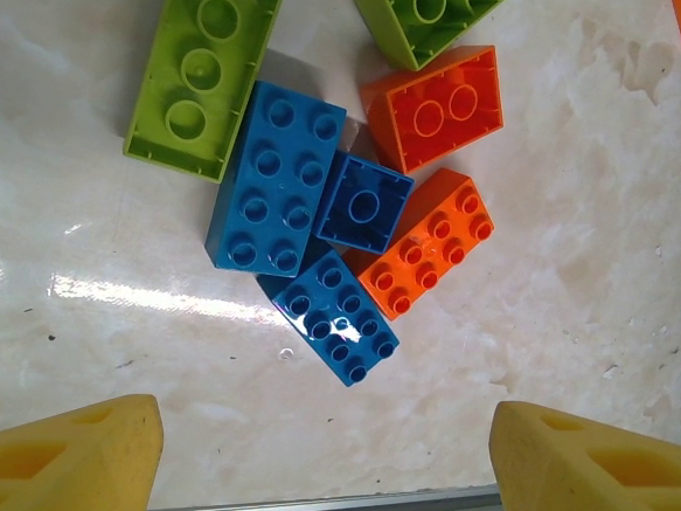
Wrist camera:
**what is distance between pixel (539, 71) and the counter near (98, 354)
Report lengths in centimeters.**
22.3 centimetres

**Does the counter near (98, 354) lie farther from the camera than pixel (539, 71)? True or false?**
False

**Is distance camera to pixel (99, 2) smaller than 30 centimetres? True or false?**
True

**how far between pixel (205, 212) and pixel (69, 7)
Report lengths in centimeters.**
7.4 centimetres

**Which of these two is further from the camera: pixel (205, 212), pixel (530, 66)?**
Pixel (530, 66)

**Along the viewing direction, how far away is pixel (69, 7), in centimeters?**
12.8 centimetres

